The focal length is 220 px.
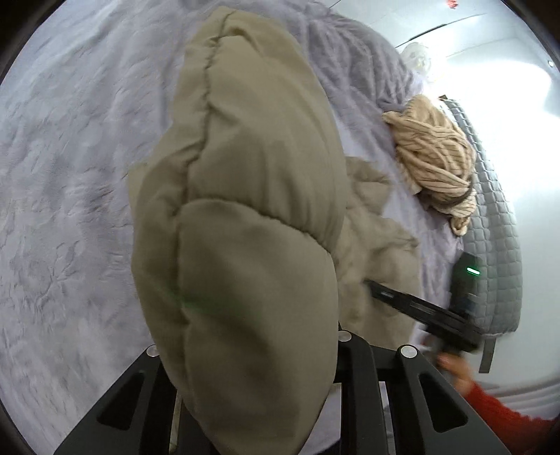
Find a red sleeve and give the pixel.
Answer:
[496,410]

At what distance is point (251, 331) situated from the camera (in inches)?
1.92

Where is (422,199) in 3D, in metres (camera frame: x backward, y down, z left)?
(-0.694, -0.148, -0.543)

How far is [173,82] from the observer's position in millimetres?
190

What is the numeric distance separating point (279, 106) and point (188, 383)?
0.089m

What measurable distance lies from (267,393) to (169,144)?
0.078 m

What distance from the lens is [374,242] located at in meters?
0.305

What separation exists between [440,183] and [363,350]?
74.6cm

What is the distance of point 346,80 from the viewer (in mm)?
483

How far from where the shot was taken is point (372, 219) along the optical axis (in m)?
0.326

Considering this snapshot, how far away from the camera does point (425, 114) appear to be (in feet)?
1.791

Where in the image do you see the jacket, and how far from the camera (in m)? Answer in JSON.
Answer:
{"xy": [244, 228], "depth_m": 0.052}

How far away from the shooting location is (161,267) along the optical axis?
0.162 feet

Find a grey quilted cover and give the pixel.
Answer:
(496, 245)

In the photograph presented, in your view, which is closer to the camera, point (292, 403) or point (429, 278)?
point (292, 403)

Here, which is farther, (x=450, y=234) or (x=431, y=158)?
(x=450, y=234)

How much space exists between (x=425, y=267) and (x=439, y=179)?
31.8 centimetres

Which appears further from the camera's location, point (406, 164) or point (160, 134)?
point (406, 164)

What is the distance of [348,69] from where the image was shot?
1.652 ft

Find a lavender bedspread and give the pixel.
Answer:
[63,182]

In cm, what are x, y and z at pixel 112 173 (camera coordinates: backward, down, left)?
(-14.8, -6.0, 15.7)
